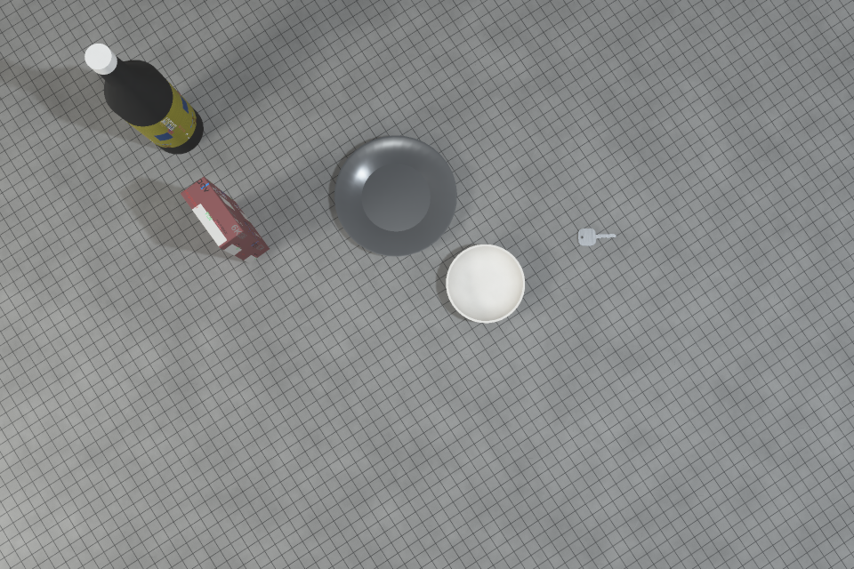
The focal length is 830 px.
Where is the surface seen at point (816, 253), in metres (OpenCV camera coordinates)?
(0.570, -0.045, 1.213)

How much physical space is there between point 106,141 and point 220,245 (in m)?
0.332

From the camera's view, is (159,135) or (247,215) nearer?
(159,135)

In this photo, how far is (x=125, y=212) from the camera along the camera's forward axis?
1215 mm

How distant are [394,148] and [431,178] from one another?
7.0 cm

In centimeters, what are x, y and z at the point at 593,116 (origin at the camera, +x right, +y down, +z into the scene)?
(24.8, -24.9, 122.9)

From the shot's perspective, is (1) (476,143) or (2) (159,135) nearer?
(2) (159,135)

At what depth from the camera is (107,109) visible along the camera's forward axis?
122.8cm

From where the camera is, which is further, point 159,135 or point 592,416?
point 592,416

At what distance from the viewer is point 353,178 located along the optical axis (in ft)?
3.966

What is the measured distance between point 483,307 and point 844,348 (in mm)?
528

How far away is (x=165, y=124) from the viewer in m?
1.091

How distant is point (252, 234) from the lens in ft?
3.644

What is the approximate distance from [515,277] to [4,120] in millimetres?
790

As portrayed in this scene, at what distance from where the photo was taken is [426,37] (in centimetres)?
123.8

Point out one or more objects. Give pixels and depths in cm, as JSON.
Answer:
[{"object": "bottle", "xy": [147, 100], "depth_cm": 102.2}, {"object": "key", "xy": [591, 236], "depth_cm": 121.1}]

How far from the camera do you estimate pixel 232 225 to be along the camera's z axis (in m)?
1.034

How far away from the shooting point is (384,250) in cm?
119.6
